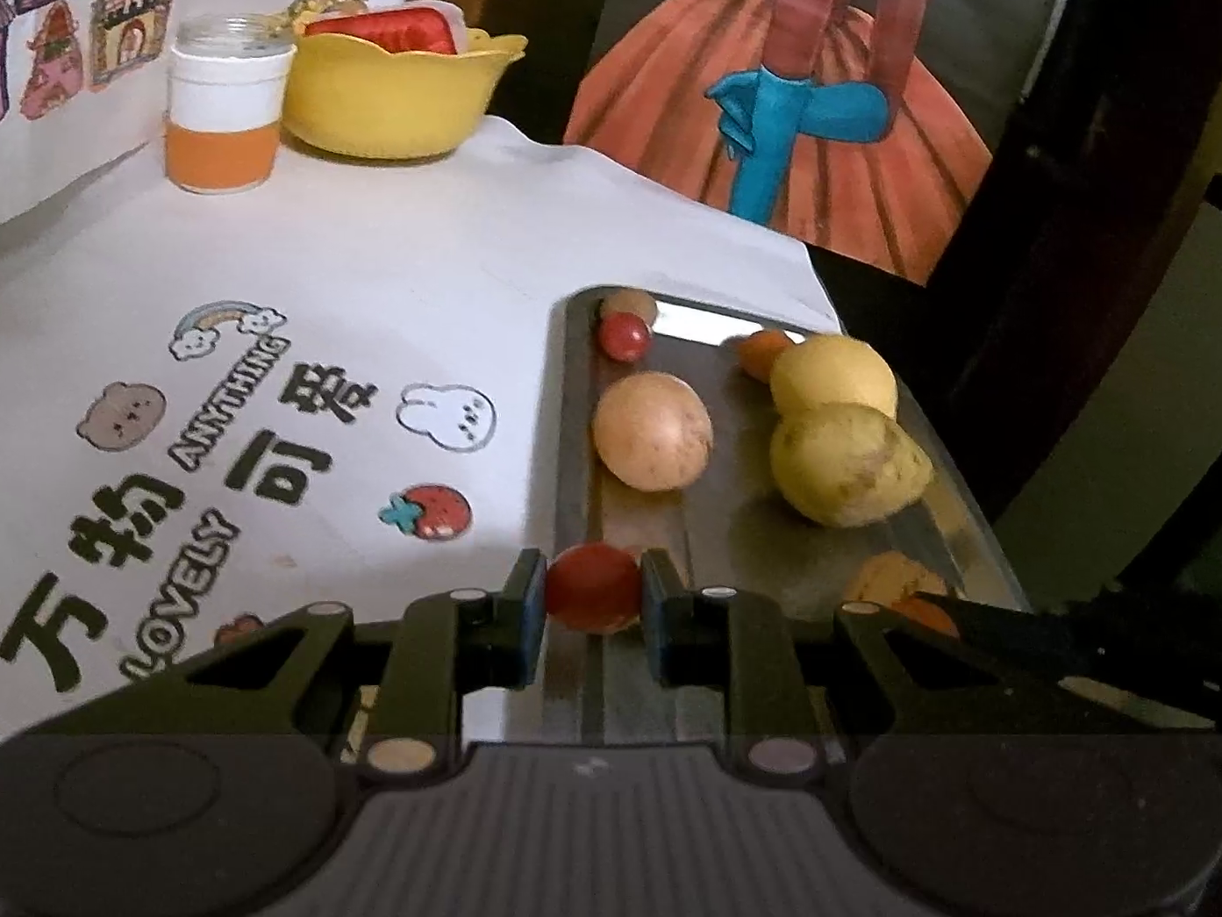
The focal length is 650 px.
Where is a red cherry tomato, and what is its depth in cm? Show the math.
Location: (593, 584)
Endpoints: (594, 542), (594, 634)
Size in the image = 634 - 542 = 92 px
Physical size ~ 2.3 cm
Distance = focal length * physical size / size in the image = 650 * 2.3 / 92 = 16.2 cm
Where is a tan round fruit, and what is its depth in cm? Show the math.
Location: (653, 429)
Endpoints: (591, 431), (713, 431)
Size in the image = 713 - 591 = 122 px
Physical size ~ 4.7 cm
Distance = focal length * physical size / size in the image = 650 * 4.7 / 122 = 25.0 cm
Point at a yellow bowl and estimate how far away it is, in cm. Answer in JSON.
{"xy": [394, 100], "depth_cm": 39.4}
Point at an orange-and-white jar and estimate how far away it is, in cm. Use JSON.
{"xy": [223, 118], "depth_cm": 32.0}
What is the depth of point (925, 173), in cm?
81.3
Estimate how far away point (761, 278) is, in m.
0.482
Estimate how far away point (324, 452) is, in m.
0.222
